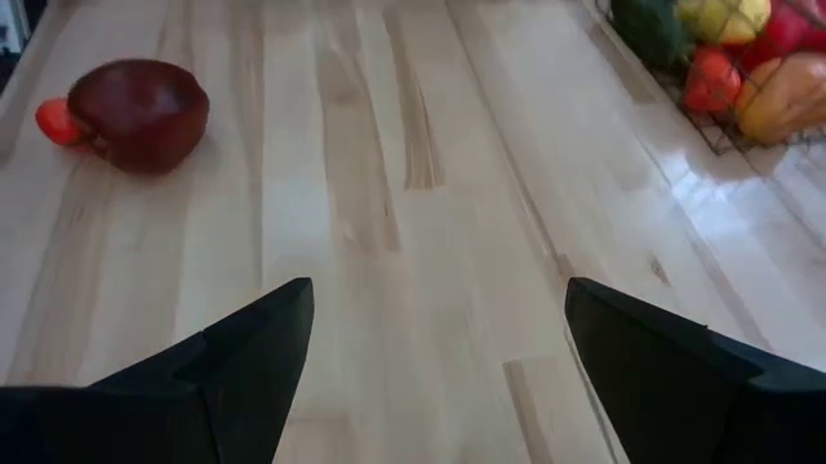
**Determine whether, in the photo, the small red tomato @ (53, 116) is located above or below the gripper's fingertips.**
The small red tomato @ (53, 116) appears above the gripper's fingertips in the photo.

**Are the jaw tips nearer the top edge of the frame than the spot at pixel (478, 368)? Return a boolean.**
True.

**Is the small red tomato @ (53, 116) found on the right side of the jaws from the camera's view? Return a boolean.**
false

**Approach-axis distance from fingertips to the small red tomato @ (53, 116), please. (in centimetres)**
Still 17.9 cm.

